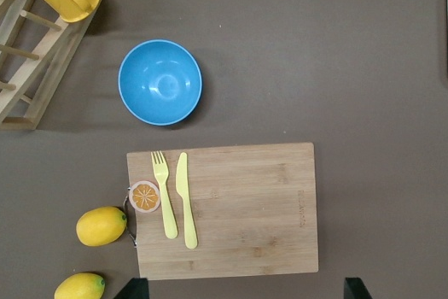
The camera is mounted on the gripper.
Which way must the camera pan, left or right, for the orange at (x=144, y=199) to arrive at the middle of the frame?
left
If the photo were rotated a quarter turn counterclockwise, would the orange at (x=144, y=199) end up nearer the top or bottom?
bottom
